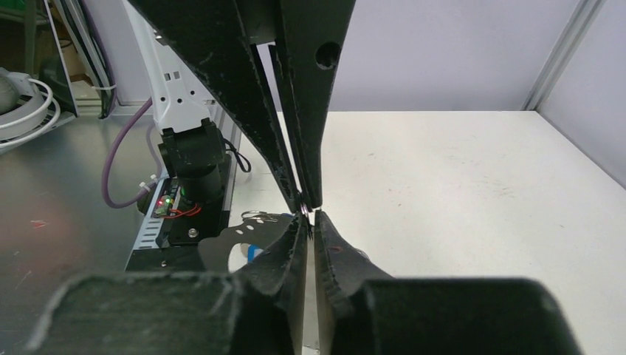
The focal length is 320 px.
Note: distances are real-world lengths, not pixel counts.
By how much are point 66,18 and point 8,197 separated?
1.093 ft

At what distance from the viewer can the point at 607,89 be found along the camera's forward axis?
0.62 m

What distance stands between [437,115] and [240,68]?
73.1 centimetres

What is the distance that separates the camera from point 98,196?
1.680 ft

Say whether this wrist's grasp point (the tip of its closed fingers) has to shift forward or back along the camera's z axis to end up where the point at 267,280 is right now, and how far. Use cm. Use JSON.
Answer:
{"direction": "back", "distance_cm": 7.7}

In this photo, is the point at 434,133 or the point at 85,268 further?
the point at 434,133

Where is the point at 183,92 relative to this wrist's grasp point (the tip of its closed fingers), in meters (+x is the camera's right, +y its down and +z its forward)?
(-0.157, -0.124, 0.237)

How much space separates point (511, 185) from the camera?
57.0 centimetres

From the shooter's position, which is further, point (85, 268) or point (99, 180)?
point (99, 180)

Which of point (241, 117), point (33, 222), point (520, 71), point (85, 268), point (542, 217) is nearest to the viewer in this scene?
point (241, 117)

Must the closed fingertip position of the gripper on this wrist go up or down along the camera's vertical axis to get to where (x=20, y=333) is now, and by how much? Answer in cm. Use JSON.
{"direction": "down", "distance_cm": 15.3}

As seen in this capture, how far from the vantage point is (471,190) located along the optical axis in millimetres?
554

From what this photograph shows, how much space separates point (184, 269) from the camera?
0.42 metres

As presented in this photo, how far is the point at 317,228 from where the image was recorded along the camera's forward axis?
0.391 feet

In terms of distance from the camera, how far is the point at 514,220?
0.51m

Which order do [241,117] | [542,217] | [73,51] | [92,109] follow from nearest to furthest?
[241,117] → [542,217] → [73,51] → [92,109]

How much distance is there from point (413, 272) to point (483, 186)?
0.24m

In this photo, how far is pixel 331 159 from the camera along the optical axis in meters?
0.60

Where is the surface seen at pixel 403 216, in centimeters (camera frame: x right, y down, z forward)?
(14.2, 5.7, 50.3)

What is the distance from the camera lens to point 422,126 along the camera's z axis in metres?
0.70

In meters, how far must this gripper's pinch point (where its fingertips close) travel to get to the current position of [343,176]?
0.42

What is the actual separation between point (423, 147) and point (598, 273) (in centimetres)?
33.2

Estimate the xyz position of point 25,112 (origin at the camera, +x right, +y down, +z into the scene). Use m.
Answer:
(-0.534, -0.125, 0.585)

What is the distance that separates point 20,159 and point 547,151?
1014 mm

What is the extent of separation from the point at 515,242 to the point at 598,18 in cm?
53.4

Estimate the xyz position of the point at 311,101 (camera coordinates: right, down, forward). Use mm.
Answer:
(-1, -26, 105)

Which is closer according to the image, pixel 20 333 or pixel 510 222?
pixel 20 333
